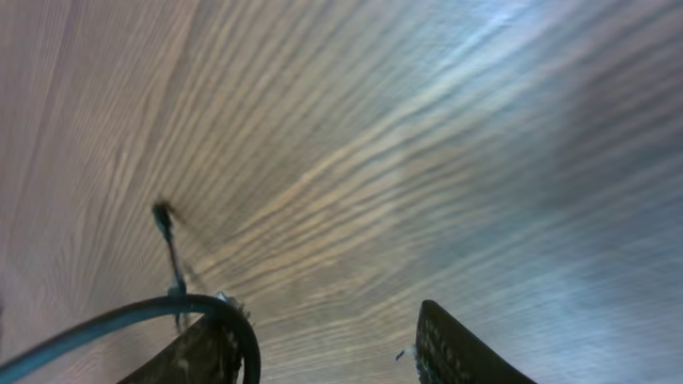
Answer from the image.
Q: What's the camera's distance to the point at x=654, y=319?
A: 144 mm
Q: From where this photo was taken, how far away is the point at x=470, y=306?
A: 183 mm
Q: distance camera the point at x=52, y=266
A: 458 mm
Q: Nearer to camera: the point at x=657, y=143, or the point at x=656, y=363?
A: the point at x=657, y=143
Q: Please report the distance between the lens and the point at x=329, y=180.
A: 200 mm
Q: Distance of the point at x=656, y=363 relative to the point at x=329, y=180?
A: 172 mm
